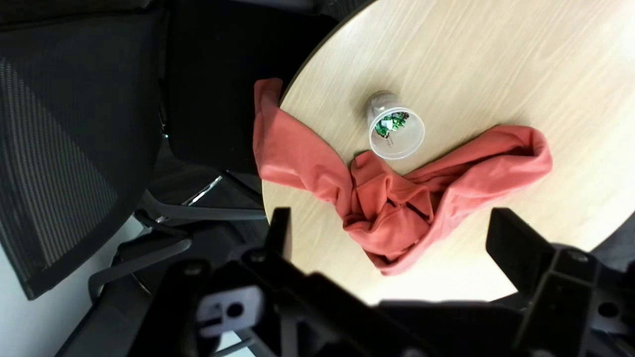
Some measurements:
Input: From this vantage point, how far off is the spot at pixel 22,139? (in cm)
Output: 52.2
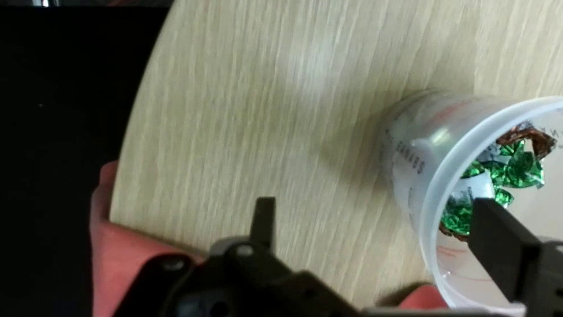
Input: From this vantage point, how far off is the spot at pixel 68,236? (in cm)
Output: 52.1
